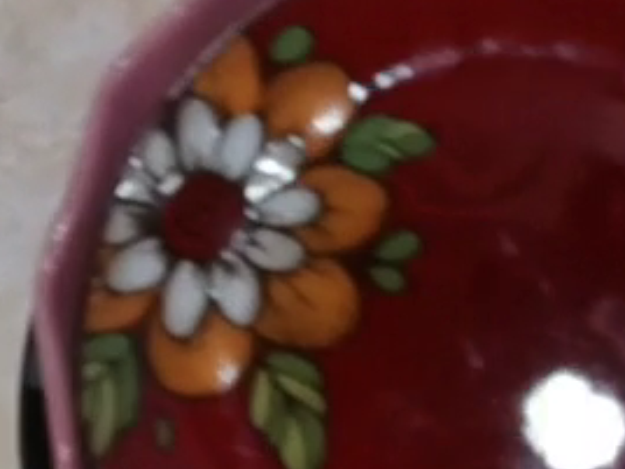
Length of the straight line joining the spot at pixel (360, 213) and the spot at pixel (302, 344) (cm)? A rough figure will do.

I'd say 3 cm.

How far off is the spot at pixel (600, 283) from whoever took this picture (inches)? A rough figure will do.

Close to 8 in.

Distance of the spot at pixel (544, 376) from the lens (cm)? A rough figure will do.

Roughly 21 cm.

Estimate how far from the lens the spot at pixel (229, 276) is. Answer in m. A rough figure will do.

It's roughly 0.24 m from the lens.

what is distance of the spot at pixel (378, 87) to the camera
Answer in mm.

Its depth is about 242 mm.

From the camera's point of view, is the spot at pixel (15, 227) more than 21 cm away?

yes

